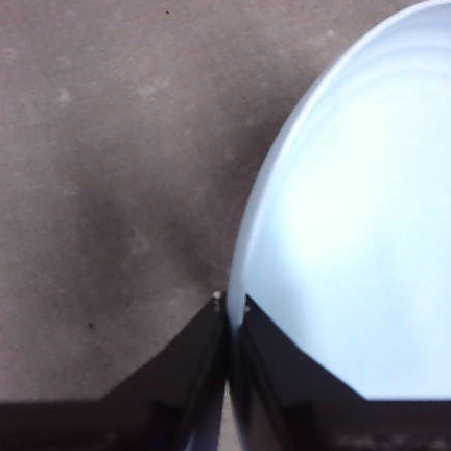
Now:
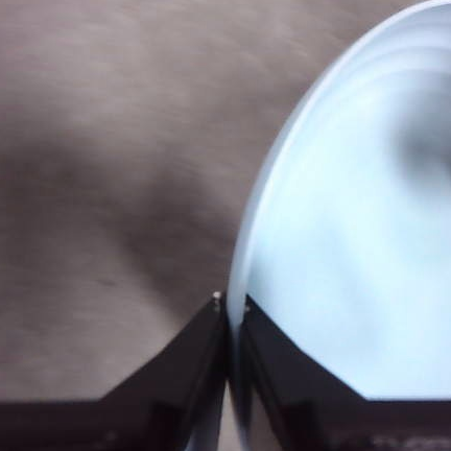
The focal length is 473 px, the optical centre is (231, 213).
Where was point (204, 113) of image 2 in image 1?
hidden
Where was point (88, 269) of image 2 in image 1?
hidden
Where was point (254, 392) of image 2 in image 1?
on the gripper
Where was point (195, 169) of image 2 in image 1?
hidden
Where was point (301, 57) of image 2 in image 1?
hidden
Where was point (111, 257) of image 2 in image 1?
hidden
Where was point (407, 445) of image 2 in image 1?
on the gripper
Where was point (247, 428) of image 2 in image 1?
on the gripper
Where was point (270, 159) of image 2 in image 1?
moved
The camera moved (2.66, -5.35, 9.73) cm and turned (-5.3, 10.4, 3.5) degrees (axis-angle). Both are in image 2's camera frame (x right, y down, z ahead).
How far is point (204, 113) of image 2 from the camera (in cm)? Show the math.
Same point in image 1: hidden, so can't triangulate
Estimated depth: about 32.1 cm
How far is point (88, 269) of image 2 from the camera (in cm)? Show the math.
Same point in image 1: hidden, so can't triangulate
Estimated depth: about 27.1 cm
